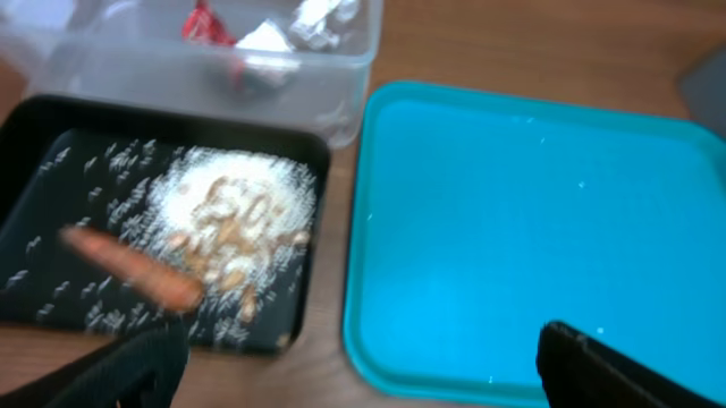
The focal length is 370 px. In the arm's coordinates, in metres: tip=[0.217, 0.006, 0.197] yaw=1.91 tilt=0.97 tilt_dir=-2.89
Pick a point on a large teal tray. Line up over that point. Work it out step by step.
Large teal tray: pixel (540, 205)
Where the gripper would land: (328, 382)
Error right in the picture ≈ 0.200 m
Error up in the picture ≈ 0.160 m
Picture right, in the arm's axes = (cos(yaw), sin(yaw)) = (cos(1.91), sin(1.91)) = (-0.333, 0.943)
Picture up, in the arm's axes = (-sin(yaw), cos(yaw)) = (-0.943, -0.333)
Move = error right * picture right + error up * picture up = 0.200 * (-0.333, 0.943) + 0.160 * (-0.943, -0.333) = (-0.217, 0.135) m
Goal = tip + move = (0.217, 0.006) + (-0.217, 0.135) = (0.000, 0.141) m
Distance to move = sqrt((-0.217)^2 + 0.135^2) = 0.256 m
Lined up before moving (within 0.02 m)? 0.256 >= 0.02, so no
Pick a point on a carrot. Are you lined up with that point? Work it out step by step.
Carrot: pixel (165, 285)
Where the gripper would land: (328, 382)
Error right in the picture ≈ -0.124 m
Error up in the picture ≈ 0.061 m
Picture right, in the arm's axes = (cos(yaw), sin(yaw)) = (cos(1.91), sin(1.91)) = (-0.333, 0.943)
Picture up, in the arm's axes = (-sin(yaw), cos(yaw)) = (-0.943, -0.333)
Move = error right * picture right + error up * picture up = -0.124 * (-0.333, 0.943) + 0.061 * (-0.943, -0.333) = (-0.016, -0.137) m
Goal = tip + move = (0.217, 0.006) + (-0.016, -0.137) = (0.201, -0.131) m
Distance to move = sqrt((-0.016)^2 + (-0.137)^2) = 0.138 m
Lined up (within 0.02 m)? 0.138 >= 0.02, so no
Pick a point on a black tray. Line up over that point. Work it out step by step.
Black tray: pixel (53, 124)
Where the gripper would land: (328, 382)
Error right in the picture ≈ -0.261 m
Error up in the picture ≈ 0.205 m
Picture right, in the arm's axes = (cos(yaw), sin(yaw)) = (cos(1.91), sin(1.91)) = (-0.333, 0.943)
Picture up, in the arm's axes = (-sin(yaw), cos(yaw)) = (-0.943, -0.333)
Move = error right * picture right + error up * picture up = -0.261 * (-0.333, 0.943) + 0.205 * (-0.943, -0.333) = (-0.106, -0.314) m
Goal = tip + move = (0.217, 0.006) + (-0.106, -0.314) = (0.111, -0.308) m
Distance to move = sqrt((-0.106)^2 + (-0.314)^2) = 0.331 m
Lined up before moving (within 0.02 m)? 0.331 >= 0.02, so no
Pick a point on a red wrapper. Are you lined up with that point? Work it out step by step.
Red wrapper: pixel (205, 32)
Where the gripper would land: (328, 382)
Error right in the picture ≈ -0.148 m
Error up in the picture ≈ 0.327 m
Picture right, in the arm's axes = (cos(yaw), sin(yaw)) = (cos(1.91), sin(1.91)) = (-0.333, 0.943)
Picture up, in the arm's axes = (-sin(yaw), cos(yaw)) = (-0.943, -0.333)
Move = error right * picture right + error up * picture up = -0.148 * (-0.333, 0.943) + 0.327 * (-0.943, -0.333) = (-0.259, -0.248) m
Goal = tip + move = (0.217, 0.006) + (-0.259, -0.248) = (-0.042, -0.242) m
Distance to move = sqrt((-0.259)^2 + (-0.248)^2) = 0.359 m
Lined up (within 0.02 m)? 0.359 >= 0.02, so no
